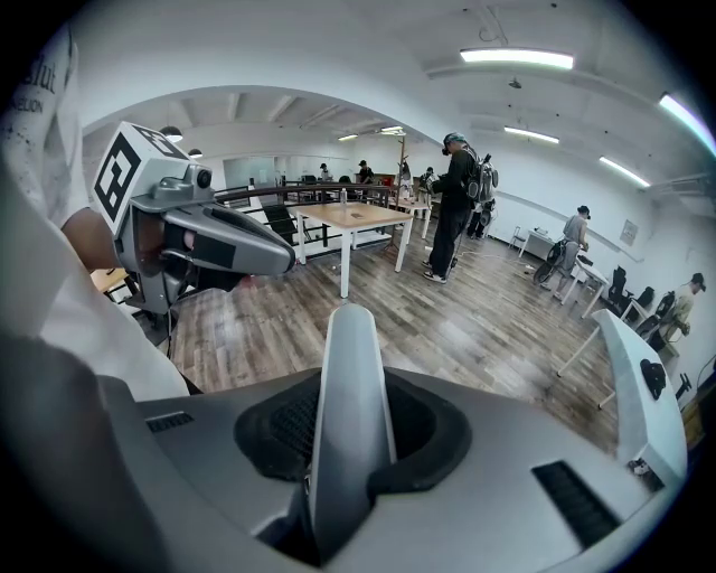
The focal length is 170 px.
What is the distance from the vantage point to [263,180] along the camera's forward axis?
20.542 ft

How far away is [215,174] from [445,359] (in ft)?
30.389

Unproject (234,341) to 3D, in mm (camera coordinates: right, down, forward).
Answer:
(-984, 469, 1165)

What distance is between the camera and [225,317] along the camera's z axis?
4.465ft

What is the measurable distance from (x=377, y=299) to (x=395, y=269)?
679 millimetres

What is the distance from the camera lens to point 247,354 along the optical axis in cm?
109.5

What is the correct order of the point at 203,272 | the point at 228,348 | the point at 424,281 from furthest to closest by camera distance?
the point at 424,281
the point at 228,348
the point at 203,272

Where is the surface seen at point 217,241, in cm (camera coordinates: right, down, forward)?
(-10.5, -3.3, 10.6)

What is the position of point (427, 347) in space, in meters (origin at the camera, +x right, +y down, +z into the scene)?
(0.584, 0.513, 1.264)

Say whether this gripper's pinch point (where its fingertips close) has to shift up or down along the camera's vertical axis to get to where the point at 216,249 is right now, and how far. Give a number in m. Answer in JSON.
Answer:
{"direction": "up", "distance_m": 0.080}

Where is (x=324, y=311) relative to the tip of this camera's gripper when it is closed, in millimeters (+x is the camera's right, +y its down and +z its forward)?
(-280, 204, 1445)

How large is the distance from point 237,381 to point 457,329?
183.3 centimetres

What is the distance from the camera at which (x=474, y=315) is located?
1.593 meters

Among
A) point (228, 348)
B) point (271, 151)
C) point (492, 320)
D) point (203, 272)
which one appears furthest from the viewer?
point (271, 151)

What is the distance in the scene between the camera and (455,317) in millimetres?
1565

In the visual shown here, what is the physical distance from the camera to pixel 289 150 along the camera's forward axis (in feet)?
18.405

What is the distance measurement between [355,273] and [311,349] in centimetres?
117.5

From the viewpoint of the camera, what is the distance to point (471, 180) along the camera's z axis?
1321mm

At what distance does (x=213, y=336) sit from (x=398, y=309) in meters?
1.720

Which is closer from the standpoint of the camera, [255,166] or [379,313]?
[379,313]

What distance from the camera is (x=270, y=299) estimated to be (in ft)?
5.357

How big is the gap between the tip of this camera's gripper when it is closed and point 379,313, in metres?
1.489

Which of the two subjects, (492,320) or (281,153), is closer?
(492,320)

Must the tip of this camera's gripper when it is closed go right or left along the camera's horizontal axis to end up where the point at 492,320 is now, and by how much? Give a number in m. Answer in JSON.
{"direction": "right", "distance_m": 1.492}

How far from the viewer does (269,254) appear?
0.422 feet

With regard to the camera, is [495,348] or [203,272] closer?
[203,272]

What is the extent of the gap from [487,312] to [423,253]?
1531 millimetres
